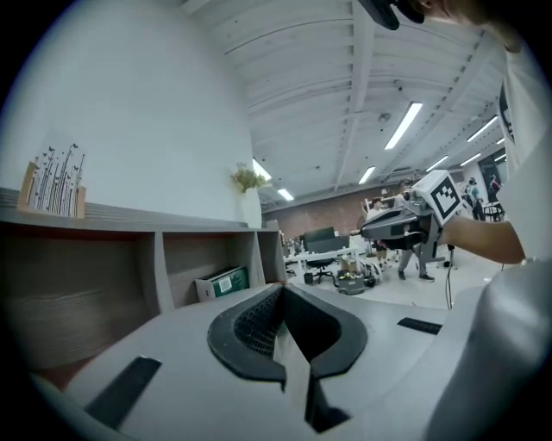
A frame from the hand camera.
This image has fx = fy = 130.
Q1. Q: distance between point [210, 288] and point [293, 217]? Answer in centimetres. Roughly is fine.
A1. 437

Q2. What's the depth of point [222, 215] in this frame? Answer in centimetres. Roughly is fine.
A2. 50

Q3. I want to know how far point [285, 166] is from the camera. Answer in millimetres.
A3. 3116

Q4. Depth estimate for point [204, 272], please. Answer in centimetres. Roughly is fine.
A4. 36

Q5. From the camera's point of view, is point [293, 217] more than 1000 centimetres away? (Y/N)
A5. N.

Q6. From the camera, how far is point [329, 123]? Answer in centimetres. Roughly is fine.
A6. 186

